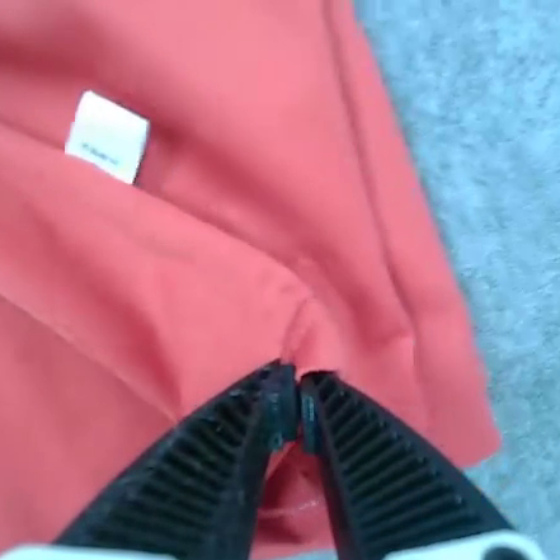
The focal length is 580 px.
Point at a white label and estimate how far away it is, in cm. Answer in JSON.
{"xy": [106, 135], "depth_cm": 13.6}
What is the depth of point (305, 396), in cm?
12.1
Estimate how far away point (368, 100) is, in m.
0.139
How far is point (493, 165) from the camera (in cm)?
15.6
